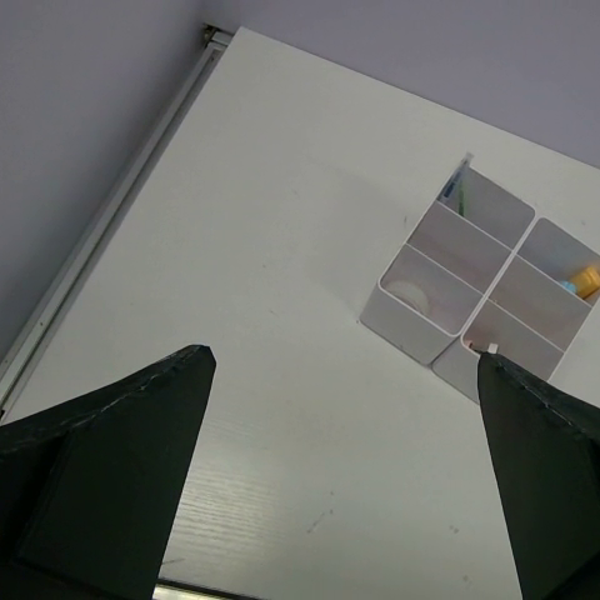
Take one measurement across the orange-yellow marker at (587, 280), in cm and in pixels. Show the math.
Physical size ~ 3.0 cm
Opposite edges: (573, 291), (599, 273)
Size in the image = sqrt((599 - 573)**2 + (291 - 273)**2) = 32 px
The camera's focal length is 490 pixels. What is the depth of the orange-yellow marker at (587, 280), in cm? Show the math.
Depth = focal length * physical size / size in the image = 490 * 3.0 / 32 = 45.9 cm
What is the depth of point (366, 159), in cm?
65.4
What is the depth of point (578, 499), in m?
0.080
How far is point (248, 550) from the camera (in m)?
0.390
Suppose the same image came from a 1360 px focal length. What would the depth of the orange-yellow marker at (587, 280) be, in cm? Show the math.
Depth = focal length * physical size / size in the image = 1360 * 3.0 / 32 = 127.5 cm
